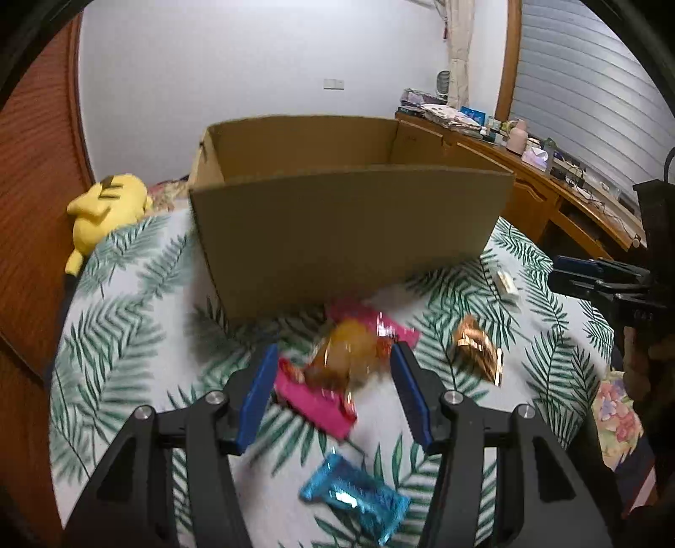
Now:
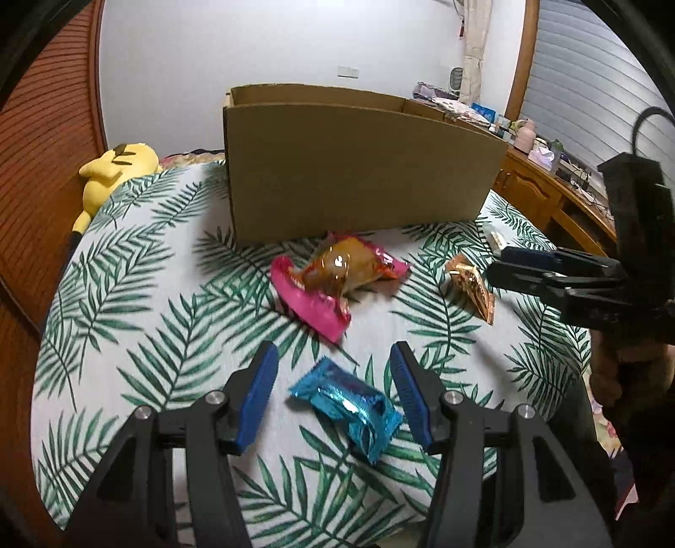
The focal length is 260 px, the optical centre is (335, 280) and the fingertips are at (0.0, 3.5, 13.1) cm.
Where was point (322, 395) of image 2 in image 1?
[333, 496]
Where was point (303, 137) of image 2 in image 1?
[287, 213]
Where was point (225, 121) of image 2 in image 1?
[194, 203]
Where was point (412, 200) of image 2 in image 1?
[413, 250]
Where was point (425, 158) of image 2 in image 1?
[428, 211]
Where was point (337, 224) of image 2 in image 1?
[335, 287]
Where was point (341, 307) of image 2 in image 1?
[345, 404]
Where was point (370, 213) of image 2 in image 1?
[369, 271]
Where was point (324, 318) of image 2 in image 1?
[329, 416]
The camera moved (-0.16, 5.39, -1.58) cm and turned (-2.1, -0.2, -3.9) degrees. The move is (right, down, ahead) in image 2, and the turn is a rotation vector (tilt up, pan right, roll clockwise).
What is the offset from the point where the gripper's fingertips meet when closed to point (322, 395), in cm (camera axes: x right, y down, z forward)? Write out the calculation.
Same point in image 1: (333, 496)
Lens distortion: too large to triangulate
Depth by eye: about 12.5 cm
Right of the camera: about -0.7 cm
Down from the camera: about 6.0 cm
Offset = (right, down, depth) - fingertips = (-0.7, 6.0, 12.5) - (0.0, 3.5, 13.1) = (-0.7, 2.5, -0.6) cm
Between the fingers? no
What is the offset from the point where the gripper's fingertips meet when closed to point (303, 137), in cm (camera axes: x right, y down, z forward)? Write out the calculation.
Same point in image 1: (287, 213)
Lens distortion: too large to triangulate
Depth by eye: about 16.2 cm
Right of the camera: about -2.3 cm
Down from the camera: about -10.0 cm
Offset = (right, down, depth) - fingertips = (-2.3, -10.0, 16.2) - (0.0, 3.5, 13.1) = (-2.3, -13.5, 3.1) cm
Between the fingers? no
